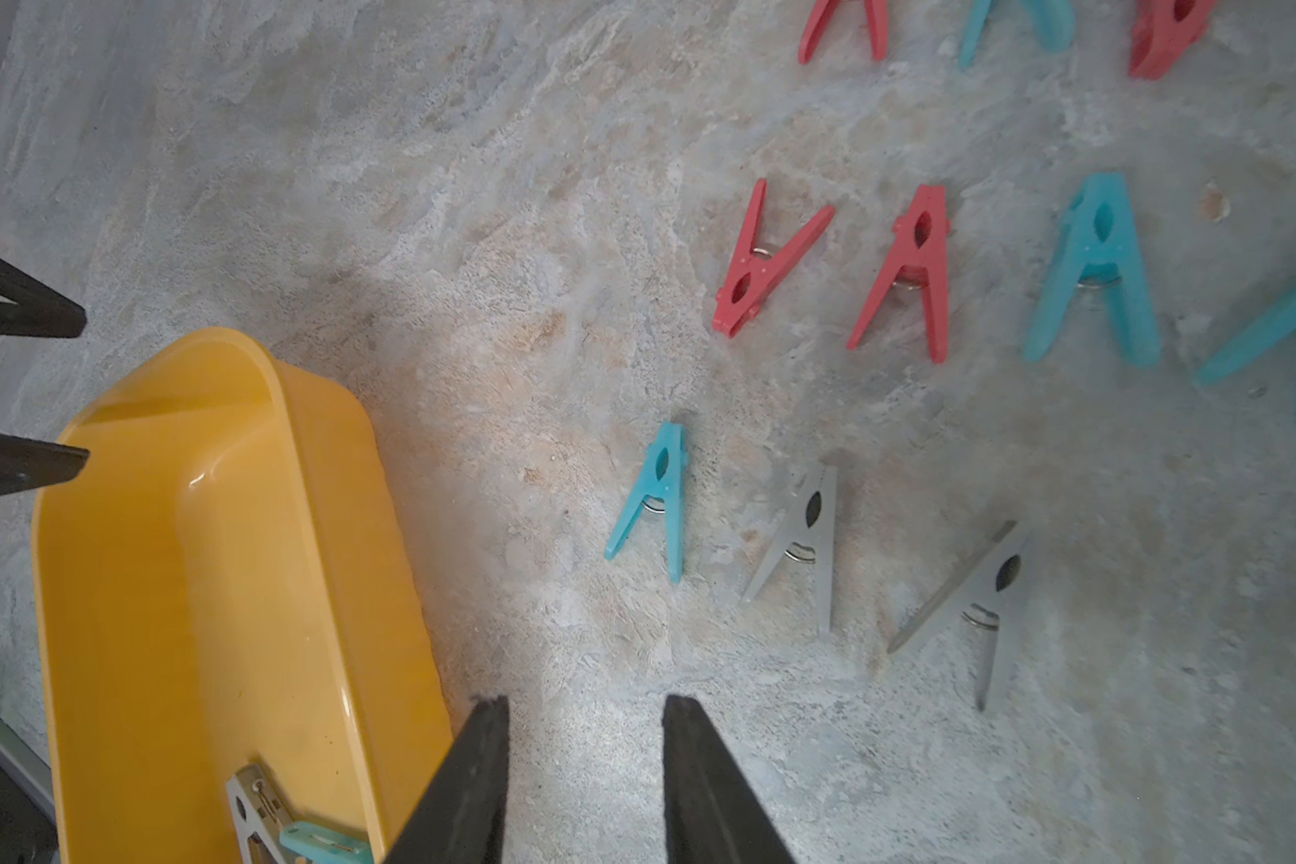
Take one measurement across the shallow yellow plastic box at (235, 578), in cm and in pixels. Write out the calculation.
Physical size ≈ 20.1 cm
Edges: (212, 328), (252, 761)
Apparent size = √((252 − 212)² + (761 − 328)²) = 435 px
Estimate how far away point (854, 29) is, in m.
0.206
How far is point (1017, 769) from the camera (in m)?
0.164
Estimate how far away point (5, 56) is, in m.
0.469
